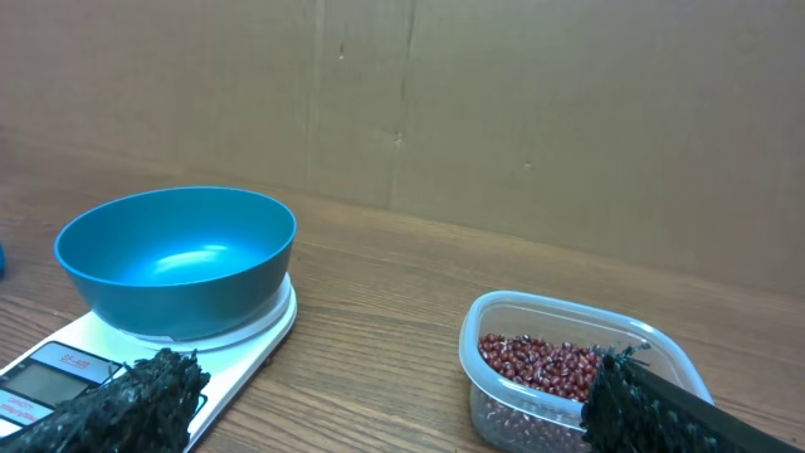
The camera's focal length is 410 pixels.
What lateral offset do the fingertips have to make up to be aligned with the scale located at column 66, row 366 (cm)? -> left 23.7
Left or right of the claw is the bowl located at column 171, row 256? -> left
The scale — depth (cm)? -> 28.6
Guess how far the bowl located at column 171, row 256 is from the lens. Measure in cm. -> 38.0
